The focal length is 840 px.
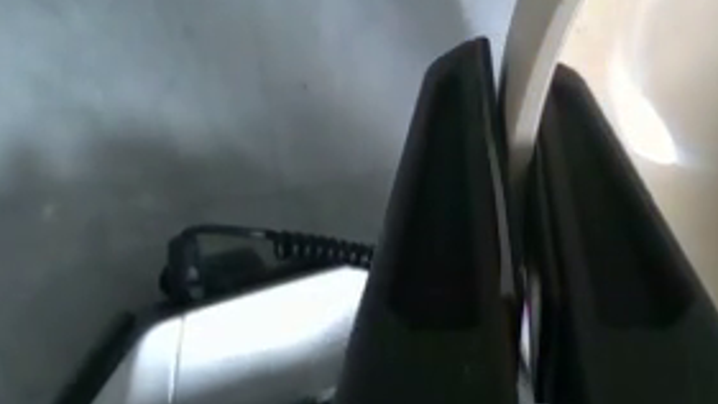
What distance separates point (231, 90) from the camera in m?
0.859

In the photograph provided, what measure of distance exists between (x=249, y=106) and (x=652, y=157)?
722 mm

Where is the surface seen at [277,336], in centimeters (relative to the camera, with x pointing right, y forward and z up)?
(-5.8, 63.0, -9.6)

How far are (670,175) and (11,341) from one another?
0.739m

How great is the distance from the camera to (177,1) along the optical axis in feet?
2.690

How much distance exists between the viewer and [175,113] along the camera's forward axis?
32.87 inches

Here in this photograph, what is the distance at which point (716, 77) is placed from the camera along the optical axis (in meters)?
0.173

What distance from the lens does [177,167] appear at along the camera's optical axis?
0.844 meters

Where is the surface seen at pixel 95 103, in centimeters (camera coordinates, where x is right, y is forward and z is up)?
(-24.3, 79.8, 9.3)

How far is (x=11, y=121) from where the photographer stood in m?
0.767

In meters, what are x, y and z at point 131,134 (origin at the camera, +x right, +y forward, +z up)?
(-0.215, 0.818, 0.066)

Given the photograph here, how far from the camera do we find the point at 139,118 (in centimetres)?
82.0

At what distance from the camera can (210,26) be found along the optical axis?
33.11 inches

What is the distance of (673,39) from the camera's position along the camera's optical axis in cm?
16.5

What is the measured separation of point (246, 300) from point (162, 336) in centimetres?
6.2
